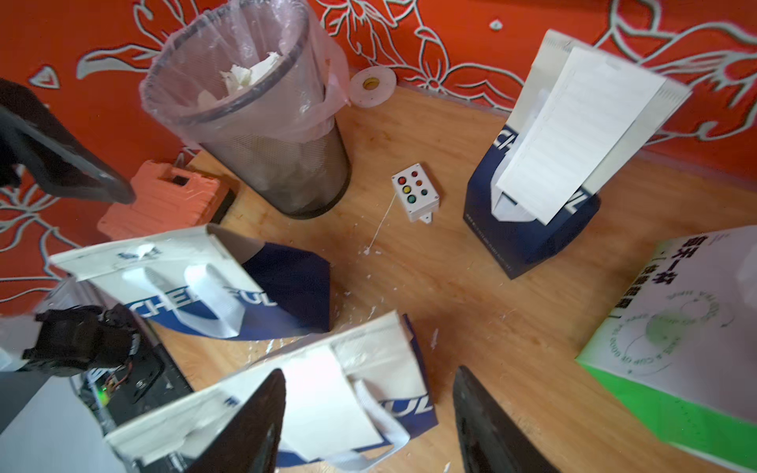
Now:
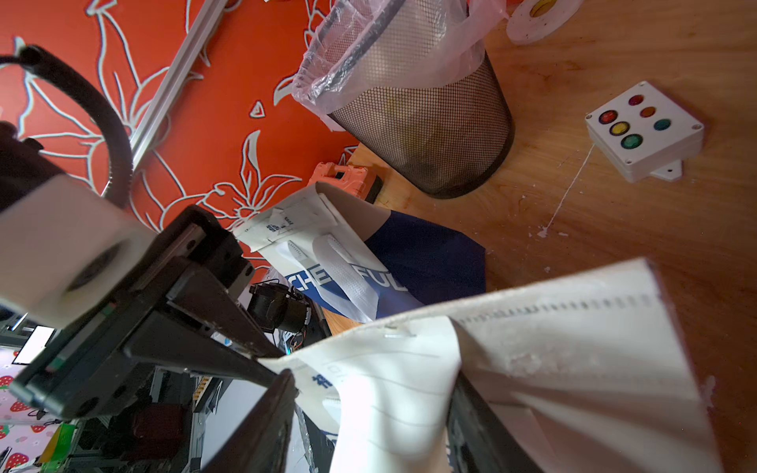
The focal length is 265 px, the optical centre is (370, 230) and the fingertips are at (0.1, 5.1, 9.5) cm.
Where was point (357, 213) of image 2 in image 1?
[238, 248]
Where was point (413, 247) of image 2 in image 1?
[278, 268]
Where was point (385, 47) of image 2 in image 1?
[261, 106]
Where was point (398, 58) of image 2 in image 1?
[271, 116]
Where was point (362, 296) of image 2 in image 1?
[232, 314]
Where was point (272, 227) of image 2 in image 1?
[126, 255]
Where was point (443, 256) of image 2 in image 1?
[303, 274]
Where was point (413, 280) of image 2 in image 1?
[280, 295]
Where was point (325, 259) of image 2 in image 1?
[200, 285]
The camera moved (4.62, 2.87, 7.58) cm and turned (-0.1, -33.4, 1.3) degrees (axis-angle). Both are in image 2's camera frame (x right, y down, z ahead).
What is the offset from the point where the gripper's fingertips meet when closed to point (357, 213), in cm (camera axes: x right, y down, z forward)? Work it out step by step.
Match in image 1: (238, 248)
Lens distortion: small
Without the rotation = (238, 248) rotated by (0.1, 33.4, -1.3) degrees = (403, 247)
Shift in x = 403 - 357 = 46 px
Pixels from centre = 403 - 370 = 33 px
Depth = (focal length * move right - pixels from centre * move ahead) / shift = (265 * 4.62 - 33 * 7.58) / 46 = (1224.3 - 250.14) / 46 = 974.16 / 46 = 21.2 cm
Right of the camera = (x - centre x) * depth / focal length = (357 - 370) * 21.2 / 265 = -1.0 cm
Down from the camera = (y - centre y) * depth / focal length = (213 - 230) * 21.2 / 265 = -1.4 cm
From the fingertips = (right, down, depth) - fingertips = (-1.0, -1.4, 21.2) - (0.1, 5.1, 9.5) = (-1.1, -6.5, 11.7) cm
Between the fingers? no
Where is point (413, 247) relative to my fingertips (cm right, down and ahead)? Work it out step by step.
Match in image 1: (278, 268)
Lens distortion: small
Without the rotation = (278, 268) rotated by (0.1, 33.4, -1.3) degrees = (438, 267)
Shift in x = 438 - 413 = 25 px
Pixels from centre = 438 - 370 = 68 px
Depth = (focal length * move right - pixels from centre * move ahead) / shift = (265 * 4.62 - 68 * 7.58) / 25 = (1224.3 - 515.44) / 25 = 708.86 / 25 = 28.4 cm
Right of the camera = (x - centre x) * depth / focal length = (413 - 370) * 28.4 / 265 = 4.6 cm
Down from the camera = (y - centre y) * depth / focal length = (247 - 230) * 28.4 / 265 = 1.8 cm
From the fingertips = (right, down, depth) - fingertips = (4.6, 1.8, 28.4) - (0.1, 5.1, 9.5) = (4.5, -3.3, 18.9) cm
Between the fingers? no
